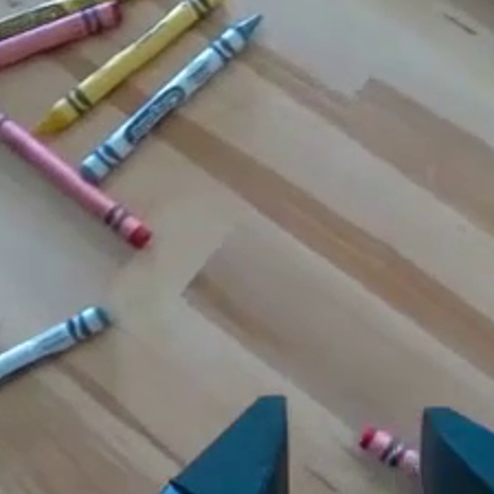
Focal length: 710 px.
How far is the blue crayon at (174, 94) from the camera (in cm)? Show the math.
Actual size ≈ 9.3 cm
Edge pixels: (83, 178), (259, 16)
Size in pixels = √((259 - 83)² + (178 - 16)²) = 239 px
Depth = focal length · actual size / size in pixels = 710 · 9.3 / 239 = 27.6 cm
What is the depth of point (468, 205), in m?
0.267
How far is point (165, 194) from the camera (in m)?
0.267
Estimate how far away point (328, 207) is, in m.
0.266
